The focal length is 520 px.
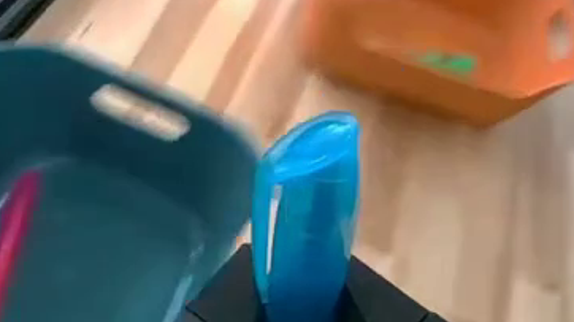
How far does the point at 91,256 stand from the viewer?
266 mm

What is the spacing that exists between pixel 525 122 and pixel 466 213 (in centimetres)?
12.4

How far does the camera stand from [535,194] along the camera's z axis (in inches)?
15.76

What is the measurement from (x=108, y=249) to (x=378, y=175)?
0.611 ft

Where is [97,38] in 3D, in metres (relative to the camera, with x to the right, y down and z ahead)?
(-0.129, -0.083, 0.344)

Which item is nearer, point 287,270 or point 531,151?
point 287,270

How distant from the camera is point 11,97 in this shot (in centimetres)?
24.1

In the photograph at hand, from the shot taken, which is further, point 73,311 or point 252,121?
point 252,121

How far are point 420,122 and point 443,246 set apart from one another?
0.10 m

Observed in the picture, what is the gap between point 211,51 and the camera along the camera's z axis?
1.220 ft

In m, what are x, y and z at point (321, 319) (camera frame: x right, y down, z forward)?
(0.005, 0.025, 0.081)

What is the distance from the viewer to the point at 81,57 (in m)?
0.23

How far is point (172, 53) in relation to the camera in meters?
0.36

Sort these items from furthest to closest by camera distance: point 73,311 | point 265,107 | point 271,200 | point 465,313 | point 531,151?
point 531,151 > point 265,107 > point 465,313 > point 73,311 > point 271,200

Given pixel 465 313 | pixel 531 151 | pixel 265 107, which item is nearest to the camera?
pixel 465 313

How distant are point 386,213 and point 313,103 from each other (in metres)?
0.09

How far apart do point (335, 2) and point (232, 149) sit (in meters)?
0.14

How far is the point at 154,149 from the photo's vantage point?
26.5 cm

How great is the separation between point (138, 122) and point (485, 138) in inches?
11.06

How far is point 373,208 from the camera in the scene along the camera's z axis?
344 mm

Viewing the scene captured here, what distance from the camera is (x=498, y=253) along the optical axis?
35.8 centimetres

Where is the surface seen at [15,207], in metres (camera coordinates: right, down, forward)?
(-0.142, 0.024, 0.257)

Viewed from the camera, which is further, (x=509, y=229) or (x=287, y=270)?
(x=509, y=229)
